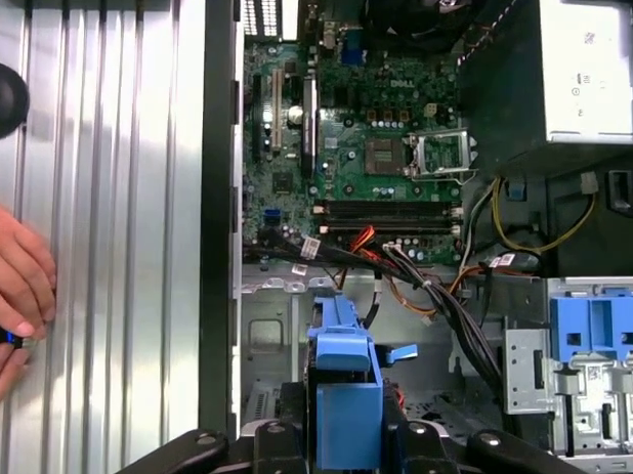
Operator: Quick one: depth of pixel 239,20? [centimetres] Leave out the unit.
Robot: 29.2
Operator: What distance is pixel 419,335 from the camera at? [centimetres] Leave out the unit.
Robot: 45.2
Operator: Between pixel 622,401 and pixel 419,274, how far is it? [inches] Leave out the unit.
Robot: 6.9
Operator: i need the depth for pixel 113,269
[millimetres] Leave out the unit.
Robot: 432
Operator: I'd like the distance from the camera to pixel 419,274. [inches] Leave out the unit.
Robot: 14.8
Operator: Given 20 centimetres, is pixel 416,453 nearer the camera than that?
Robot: Yes
